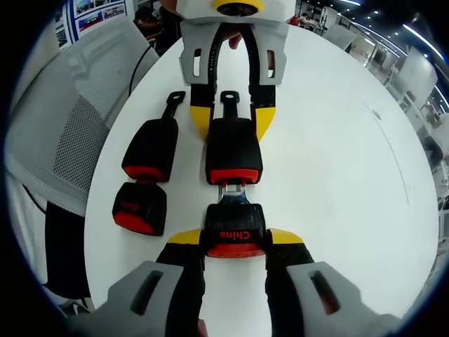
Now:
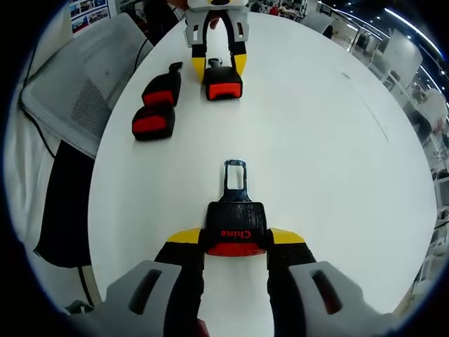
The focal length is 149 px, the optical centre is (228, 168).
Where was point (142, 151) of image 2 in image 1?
[130, 240]
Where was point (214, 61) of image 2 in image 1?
[229, 96]
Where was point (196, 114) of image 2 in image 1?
[196, 197]
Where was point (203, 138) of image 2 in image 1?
hidden
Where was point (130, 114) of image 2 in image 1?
[115, 171]
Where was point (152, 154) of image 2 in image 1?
[142, 249]
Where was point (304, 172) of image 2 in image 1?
hidden
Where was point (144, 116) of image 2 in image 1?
[123, 212]
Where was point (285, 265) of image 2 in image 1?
on the gripper
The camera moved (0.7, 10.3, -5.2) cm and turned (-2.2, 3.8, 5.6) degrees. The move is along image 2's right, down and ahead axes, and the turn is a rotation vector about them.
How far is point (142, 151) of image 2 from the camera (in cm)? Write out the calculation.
Same point in image 1: (130, 240)
Lens distortion: too large to triangulate
Estimated depth ≈ 16.5 cm
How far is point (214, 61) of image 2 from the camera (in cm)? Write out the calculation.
Same point in image 1: (229, 96)
Lens distortion: too large to triangulate
Estimated depth ≈ 23.5 cm
